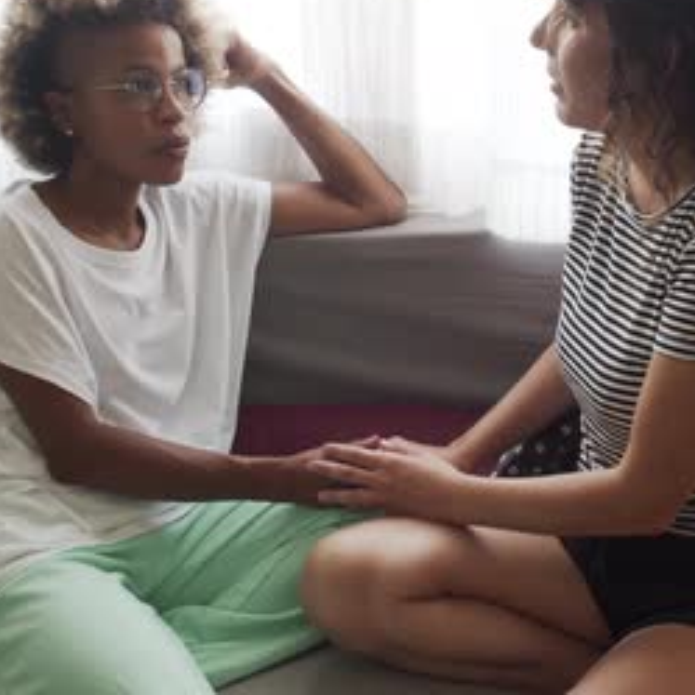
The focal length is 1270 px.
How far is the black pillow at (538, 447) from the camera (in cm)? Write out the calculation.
Edge pixels: (494, 475), (580, 415)
Physical size ≈ 13.3 cm
Size in the image = √((580 − 494)² + (475 − 415)²) = 105 px
Depth = focal length × physical size ÷ size in the image = 1270 × 13.3 ÷ 105 = 160.9 cm
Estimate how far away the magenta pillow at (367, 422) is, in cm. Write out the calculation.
Edge pixels: (237, 429), (468, 426)
Physical size ≈ 32.5 cm
Size in the image = √((468 − 237)² + (429 − 426)²) = 231 px
Depth = focal length × physical size ÷ size in the image = 1270 × 32.5 ÷ 231 = 178.7 cm
